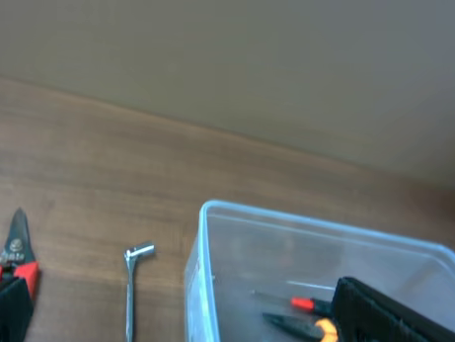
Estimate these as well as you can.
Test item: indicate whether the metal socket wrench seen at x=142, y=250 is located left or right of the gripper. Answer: Left
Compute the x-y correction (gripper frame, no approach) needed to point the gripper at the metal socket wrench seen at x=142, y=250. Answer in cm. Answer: Left by 4.6 centimetres / down by 15.4 centimetres
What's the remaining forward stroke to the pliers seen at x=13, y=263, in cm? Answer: 16.4 centimetres
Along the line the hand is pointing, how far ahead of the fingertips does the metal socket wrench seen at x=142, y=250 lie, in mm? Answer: 212 millimetres
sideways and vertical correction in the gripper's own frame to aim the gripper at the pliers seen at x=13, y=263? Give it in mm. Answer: Left by 161 millimetres / down by 132 millimetres
